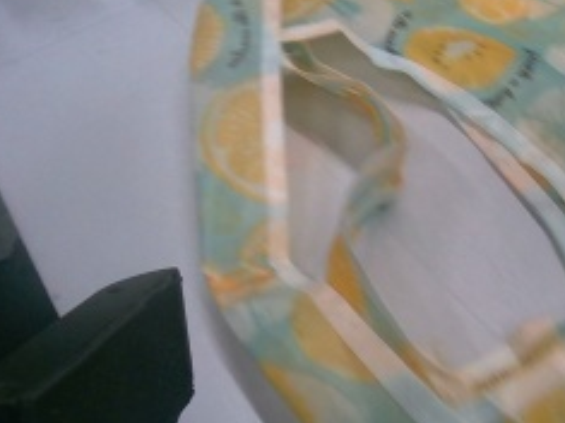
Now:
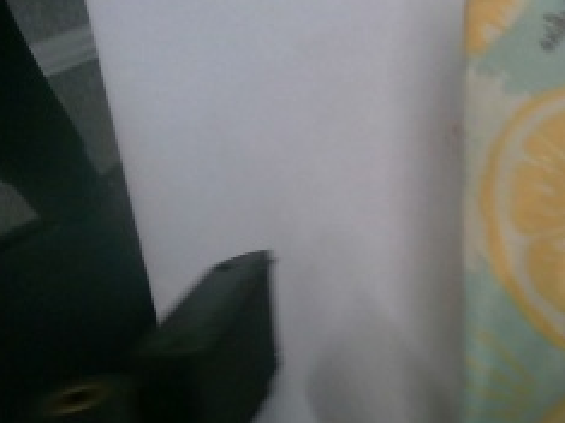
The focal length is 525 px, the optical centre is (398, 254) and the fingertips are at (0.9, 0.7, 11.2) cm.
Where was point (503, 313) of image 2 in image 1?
[218, 186]
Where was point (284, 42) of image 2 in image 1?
[102, 108]
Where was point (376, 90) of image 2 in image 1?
[164, 121]
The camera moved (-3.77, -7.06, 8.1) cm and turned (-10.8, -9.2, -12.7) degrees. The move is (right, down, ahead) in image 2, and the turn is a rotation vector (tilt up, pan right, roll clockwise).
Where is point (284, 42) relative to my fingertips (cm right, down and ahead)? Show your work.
In image 1: (102, 108)
Lens distortion: small
Without the rotation = (102, 108) rotated by (10.8, 9.2, 12.7) degrees = (235, -45)
Shift in y = -45 − 42 = -87 px
Pixels from centre = -45 − 254 = -299 px
Depth = (focal length × move down − pixels from centre × move ahead) ÷ shift = (525 × (-7.06) − (-299) × 8.1) ÷ (-87) = (-3706.5 − (-2421.9)) ÷ (-87) = -1284.6 ÷ (-87) = 14.8 cm
Right of the camera = (x − centre x) × depth ÷ focal length = (284 − 398) × 14.8 ÷ 525 = -3.2 cm
Down from the camera = (y − centre y) × depth ÷ focal length = (42 − 254) × 14.8 ÷ 525 = -6.0 cm
Offset = (right, down, depth) − fingertips = (-3.2, -6.0, 14.8) − (0.9, 0.7, 11.2) = (-4.1, -6.7, 3.6) cm
Between the fingers? no
